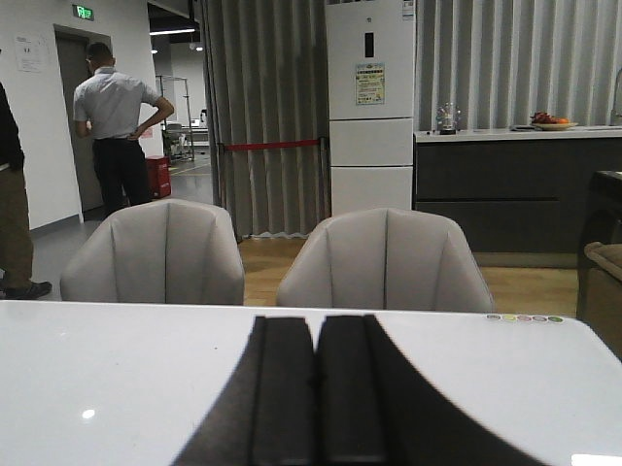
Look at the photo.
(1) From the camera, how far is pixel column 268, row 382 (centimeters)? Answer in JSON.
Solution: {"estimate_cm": 9.1}
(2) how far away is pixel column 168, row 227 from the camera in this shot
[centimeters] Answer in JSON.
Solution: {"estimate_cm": 133.4}
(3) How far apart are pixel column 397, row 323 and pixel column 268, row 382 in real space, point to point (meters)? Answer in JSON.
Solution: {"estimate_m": 0.858}
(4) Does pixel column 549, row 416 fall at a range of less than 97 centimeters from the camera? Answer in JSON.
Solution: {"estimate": true}
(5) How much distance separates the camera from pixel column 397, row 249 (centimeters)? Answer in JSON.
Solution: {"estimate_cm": 111.9}
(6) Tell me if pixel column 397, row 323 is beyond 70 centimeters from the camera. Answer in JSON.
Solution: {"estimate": true}
